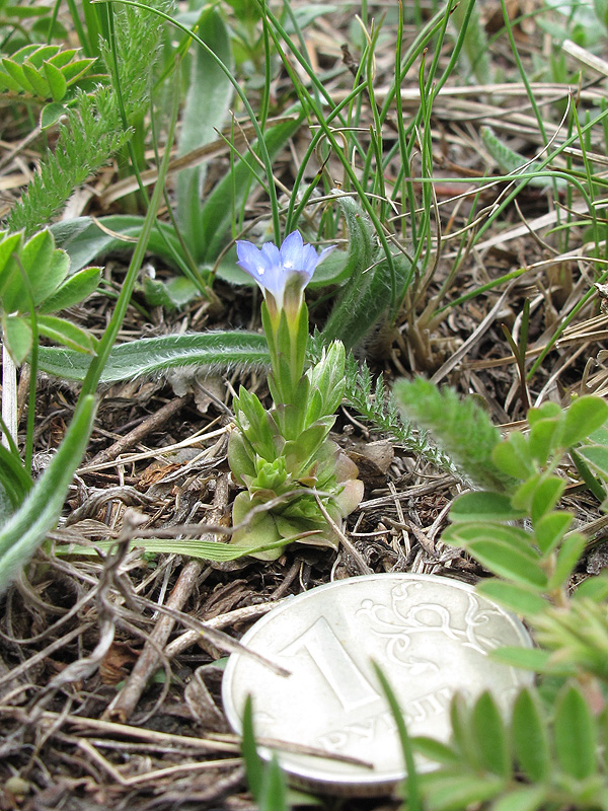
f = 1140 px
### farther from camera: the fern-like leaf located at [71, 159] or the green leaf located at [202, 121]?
The green leaf is further.

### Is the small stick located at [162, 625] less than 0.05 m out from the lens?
No

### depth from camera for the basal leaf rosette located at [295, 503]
Its depth is about 0.089 m.

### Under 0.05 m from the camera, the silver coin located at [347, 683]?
No

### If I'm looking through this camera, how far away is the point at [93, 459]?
The depth is 0.096 m.

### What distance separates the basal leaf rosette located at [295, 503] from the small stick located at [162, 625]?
Straight line: 0.014 m.

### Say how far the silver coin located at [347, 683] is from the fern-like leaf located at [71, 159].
Just about 0.050 m.

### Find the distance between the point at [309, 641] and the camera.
0.079 m or so.

